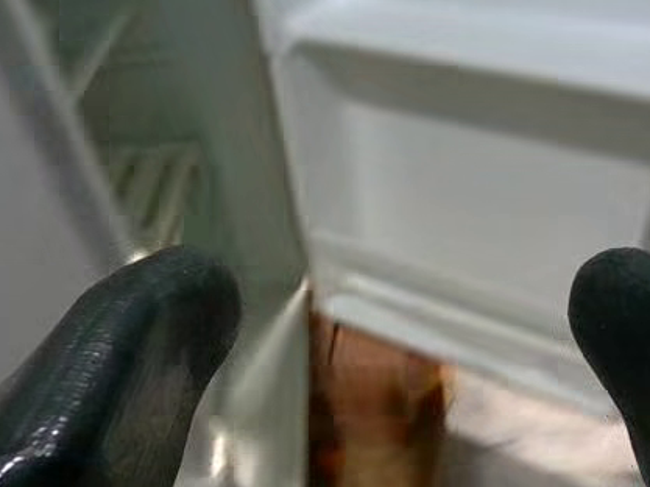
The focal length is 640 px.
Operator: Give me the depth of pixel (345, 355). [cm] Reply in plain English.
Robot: Pixel (345, 355) lies at roughly 78.7 centimeters from the camera.
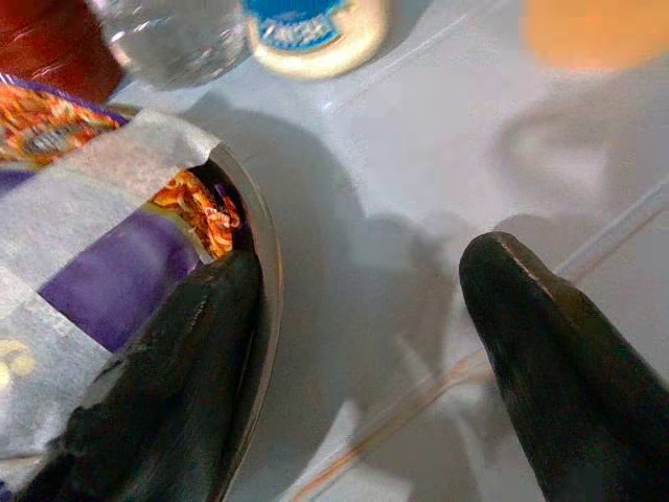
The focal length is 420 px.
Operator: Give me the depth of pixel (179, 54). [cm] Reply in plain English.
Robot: Pixel (179, 54) lies at roughly 18.1 centimeters from the camera.
